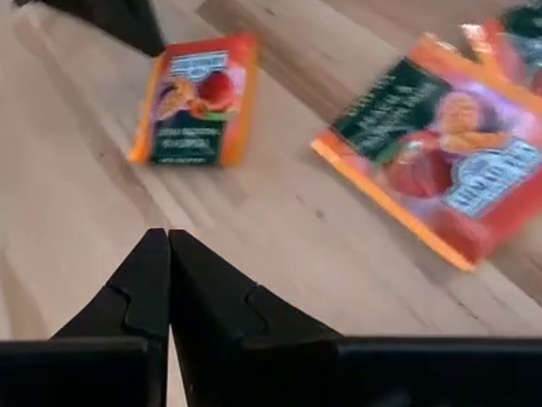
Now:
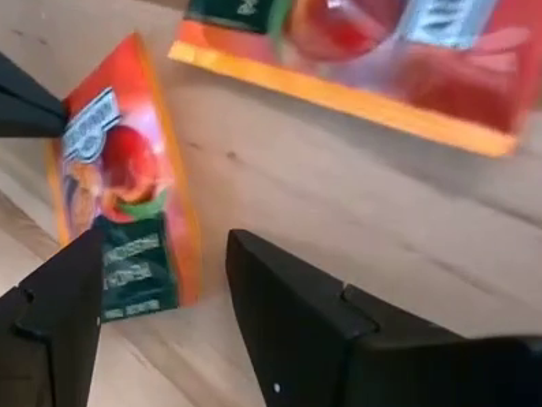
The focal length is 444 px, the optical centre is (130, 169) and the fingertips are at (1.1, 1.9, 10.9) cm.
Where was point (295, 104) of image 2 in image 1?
[372, 205]
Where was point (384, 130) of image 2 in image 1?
[411, 238]
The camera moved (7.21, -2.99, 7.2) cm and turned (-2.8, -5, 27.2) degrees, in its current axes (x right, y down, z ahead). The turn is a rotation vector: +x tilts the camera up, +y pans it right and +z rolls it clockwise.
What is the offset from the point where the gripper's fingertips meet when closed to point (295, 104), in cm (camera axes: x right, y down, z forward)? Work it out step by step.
Same point in image 1: (372, 205)
Lens distortion: small
With the camera's turn undone = (372, 205) rotated by (2.8, 5, -27.2) degrees = (408, 55)
Parallax in x = 408 - 295 = 113 px
Pixels from centre = 408 - 130 = 278 px
Depth = (focal length * move right - pixels from centre * move ahead) / parallax = (444 * 7.21 - 278 * 7.2) / 113 = (3201.24 - 2001.6) / 113 = 1199.64 / 113 = 10.6 cm
Right of the camera = (x - centre x) * depth / focal length = (295 - 130) * 10.6 / 444 = 3.9 cm
Down from the camera = (y - centre y) * depth / focal length = (104 - 169) * 10.6 / 444 = -1.6 cm
From the fingertips = (right, down, depth) - fingertips = (3.9, -1.6, 10.6) - (1.1, 1.9, 10.9) = (2.8, -3.5, -0.3) cm
Between the fingers? no
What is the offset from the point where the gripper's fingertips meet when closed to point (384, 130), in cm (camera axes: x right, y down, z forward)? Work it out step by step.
Same point in image 1: (411, 238)
Lens distortion: small
With the camera's turn undone = (411, 238) rotated by (2.8, 5, -27.2) degrees = (463, 67)
Parallax in x = 463 - 384 = 79 px
Pixels from centre = 463 - 130 = 333 px
Depth = (focal length * move right - pixels from centre * move ahead) / parallax = (444 * 7.21 - 333 * 7.2) / 79 = (3201.24 - 2397.6) / 79 = 803.64 / 79 = 10.2 cm
Right of the camera = (x - centre x) * depth / focal length = (384 - 130) * 10.2 / 444 = 5.8 cm
Down from the camera = (y - centre y) * depth / focal length = (130 - 169) * 10.2 / 444 = -0.9 cm
From the fingertips = (right, down, depth) - fingertips = (5.8, -0.9, 10.2) - (1.1, 1.9, 10.9) = (4.7, -2.8, -0.7) cm
Between the fingers? no
